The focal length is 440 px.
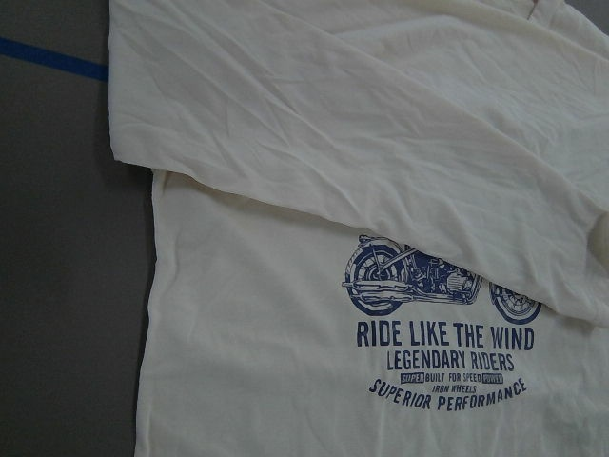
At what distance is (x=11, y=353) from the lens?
9.29 inches

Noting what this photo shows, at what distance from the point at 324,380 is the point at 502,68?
291 millimetres

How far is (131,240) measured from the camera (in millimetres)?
262

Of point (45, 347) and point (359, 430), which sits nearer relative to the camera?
point (45, 347)

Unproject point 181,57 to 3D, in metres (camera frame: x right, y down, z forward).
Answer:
(-0.078, -0.110, 0.280)

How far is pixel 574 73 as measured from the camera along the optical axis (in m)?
0.396

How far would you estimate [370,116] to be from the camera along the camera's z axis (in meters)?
0.320

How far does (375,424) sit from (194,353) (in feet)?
0.427

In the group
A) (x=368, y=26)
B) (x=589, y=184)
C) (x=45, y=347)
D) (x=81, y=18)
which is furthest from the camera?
(x=589, y=184)

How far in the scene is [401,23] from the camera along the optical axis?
1.119 feet

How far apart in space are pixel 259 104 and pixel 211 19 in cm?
6.4

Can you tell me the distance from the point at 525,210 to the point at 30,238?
35.0cm

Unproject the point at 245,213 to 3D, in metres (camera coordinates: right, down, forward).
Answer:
(-0.039, -0.011, 0.285)

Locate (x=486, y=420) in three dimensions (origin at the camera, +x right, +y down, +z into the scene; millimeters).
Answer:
(134, 139, 325)

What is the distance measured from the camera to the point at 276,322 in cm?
28.2

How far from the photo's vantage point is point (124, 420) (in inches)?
9.86

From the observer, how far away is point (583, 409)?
1.171ft

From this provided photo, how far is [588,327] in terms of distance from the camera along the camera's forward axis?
36.9cm

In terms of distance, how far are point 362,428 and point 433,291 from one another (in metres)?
0.108

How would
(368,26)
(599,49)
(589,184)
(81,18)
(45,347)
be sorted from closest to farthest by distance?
(45,347) < (81,18) < (368,26) < (589,184) < (599,49)

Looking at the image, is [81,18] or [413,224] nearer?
[81,18]

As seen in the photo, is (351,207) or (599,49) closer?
(351,207)

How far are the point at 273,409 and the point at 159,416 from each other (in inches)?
2.67
